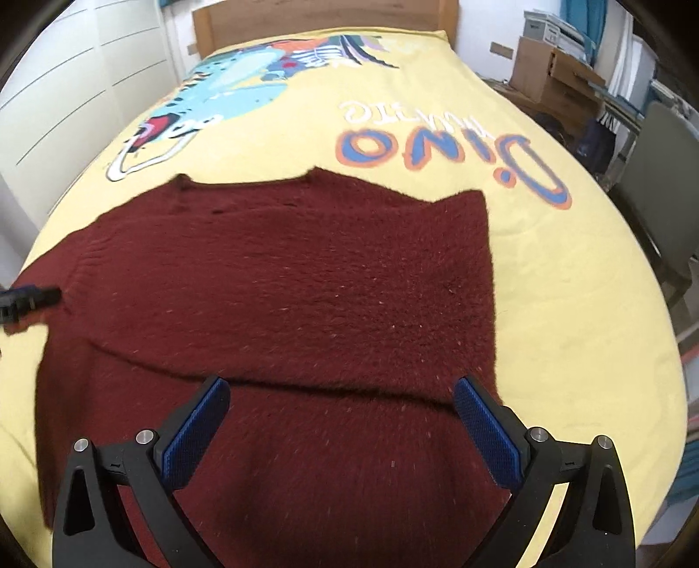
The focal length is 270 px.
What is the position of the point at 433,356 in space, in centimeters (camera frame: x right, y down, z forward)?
(5.4, 3.5, 15.9)

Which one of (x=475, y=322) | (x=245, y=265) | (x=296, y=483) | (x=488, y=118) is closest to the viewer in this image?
(x=296, y=483)

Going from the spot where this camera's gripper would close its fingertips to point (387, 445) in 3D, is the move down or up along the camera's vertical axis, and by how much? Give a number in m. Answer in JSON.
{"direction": "down", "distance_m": 0.049}

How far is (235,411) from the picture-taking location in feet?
0.501

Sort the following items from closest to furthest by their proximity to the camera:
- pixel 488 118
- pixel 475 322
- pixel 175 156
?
pixel 475 322 < pixel 175 156 < pixel 488 118

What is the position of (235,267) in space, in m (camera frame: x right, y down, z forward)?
(-0.087, -0.025, 0.201)

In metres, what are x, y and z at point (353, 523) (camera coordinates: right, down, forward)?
(0.005, 0.131, 0.117)

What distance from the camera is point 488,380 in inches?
5.85

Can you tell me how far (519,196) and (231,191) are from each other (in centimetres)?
32.5

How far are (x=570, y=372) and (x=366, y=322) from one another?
0.576ft

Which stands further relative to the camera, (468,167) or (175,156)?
(175,156)

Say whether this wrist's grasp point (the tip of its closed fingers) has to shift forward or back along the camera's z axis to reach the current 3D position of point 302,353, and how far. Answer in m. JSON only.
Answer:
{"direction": "forward", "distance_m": 0.038}

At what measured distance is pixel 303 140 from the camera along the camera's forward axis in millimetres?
318

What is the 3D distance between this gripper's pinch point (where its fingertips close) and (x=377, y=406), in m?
0.042

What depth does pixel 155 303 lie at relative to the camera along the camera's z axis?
188mm

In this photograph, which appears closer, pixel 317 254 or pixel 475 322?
pixel 475 322

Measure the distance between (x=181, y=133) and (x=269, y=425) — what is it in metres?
0.563

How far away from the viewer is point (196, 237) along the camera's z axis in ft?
0.716

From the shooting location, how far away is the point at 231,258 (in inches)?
8.07

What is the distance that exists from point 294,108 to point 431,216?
0.378 meters

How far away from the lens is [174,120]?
1.497ft

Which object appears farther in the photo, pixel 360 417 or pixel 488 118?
pixel 488 118

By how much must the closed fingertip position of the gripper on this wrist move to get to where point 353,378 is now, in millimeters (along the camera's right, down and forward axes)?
(4, 11, 27)

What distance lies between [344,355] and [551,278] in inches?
7.99

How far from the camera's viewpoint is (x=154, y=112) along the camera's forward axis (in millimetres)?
517

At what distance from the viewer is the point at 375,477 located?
0.435ft

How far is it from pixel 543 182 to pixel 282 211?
0.350m
